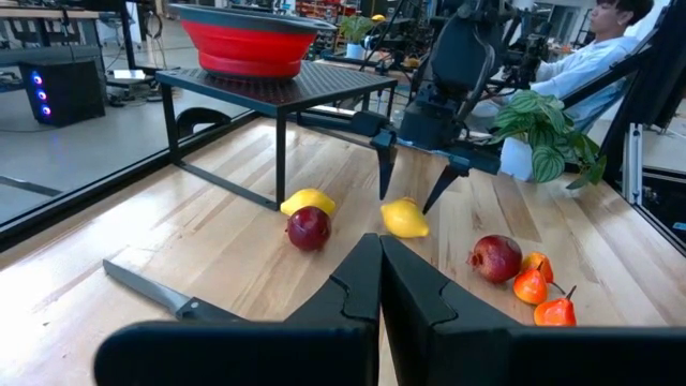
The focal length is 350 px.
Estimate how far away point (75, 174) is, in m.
2.348
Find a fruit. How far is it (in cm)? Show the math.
Position in the image: (494, 258)
Edges: (482, 276), (511, 240)
Apparent span = √((511 − 482)² + (276 − 240)²) = 46 px
Actual span ≈ 4.8 cm
Distance = focal length × actual span ÷ apparent span = 350 × 4.8 ÷ 46 = 36.5 cm
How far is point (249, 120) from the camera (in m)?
0.768
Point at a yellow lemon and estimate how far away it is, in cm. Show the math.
Position in the image: (403, 218)
Edges: (397, 201), (410, 237)
Apparent span = √((410 − 397)² + (237 − 201)²) = 38 px
Actual span ≈ 4.6 cm
Distance = focal length × actual span ÷ apparent span = 350 × 4.6 ÷ 38 = 42.4 cm
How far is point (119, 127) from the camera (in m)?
3.229
